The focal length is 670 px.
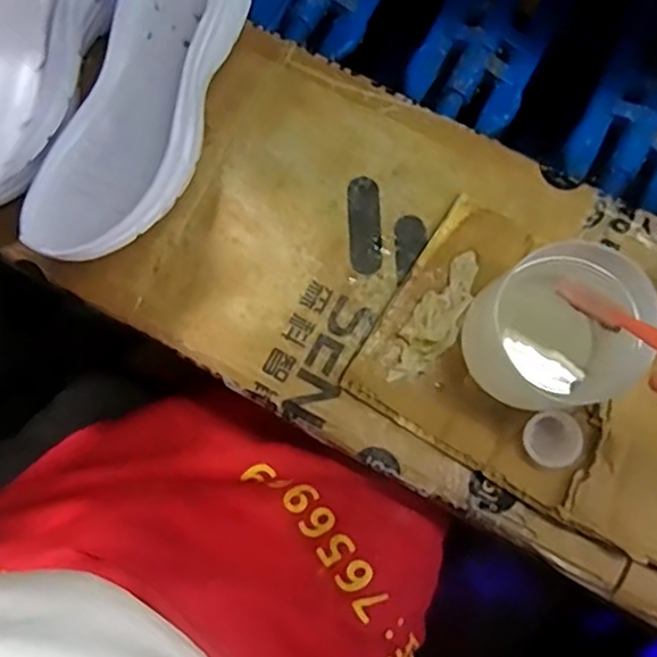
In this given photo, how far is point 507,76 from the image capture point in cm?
55.6

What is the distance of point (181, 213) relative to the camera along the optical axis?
477 millimetres

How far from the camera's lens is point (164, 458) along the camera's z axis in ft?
1.66

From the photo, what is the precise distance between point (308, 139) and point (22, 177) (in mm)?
205

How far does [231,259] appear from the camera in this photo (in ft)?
1.56

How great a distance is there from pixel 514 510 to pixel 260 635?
18.9 centimetres

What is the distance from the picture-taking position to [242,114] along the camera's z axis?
490 millimetres

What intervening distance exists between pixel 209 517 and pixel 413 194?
10.97 inches

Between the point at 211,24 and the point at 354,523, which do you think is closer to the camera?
the point at 211,24

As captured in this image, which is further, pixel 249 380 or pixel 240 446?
pixel 240 446

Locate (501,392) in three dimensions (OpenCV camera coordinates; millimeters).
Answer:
(114, 43, 456)

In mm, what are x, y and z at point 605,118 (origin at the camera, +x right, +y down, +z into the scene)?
(218, -167, 550)

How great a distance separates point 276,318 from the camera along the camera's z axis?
474 millimetres

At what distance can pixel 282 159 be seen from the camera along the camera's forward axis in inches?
19.21

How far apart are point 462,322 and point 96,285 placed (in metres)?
0.26

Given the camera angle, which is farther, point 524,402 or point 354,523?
point 354,523

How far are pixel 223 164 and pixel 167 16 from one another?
0.10 metres

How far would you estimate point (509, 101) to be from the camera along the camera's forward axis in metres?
0.55

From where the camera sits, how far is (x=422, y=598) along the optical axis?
0.52m

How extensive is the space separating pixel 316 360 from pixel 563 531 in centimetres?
19.9

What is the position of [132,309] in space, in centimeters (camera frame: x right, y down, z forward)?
(-14.2, -1.4, 47.1)
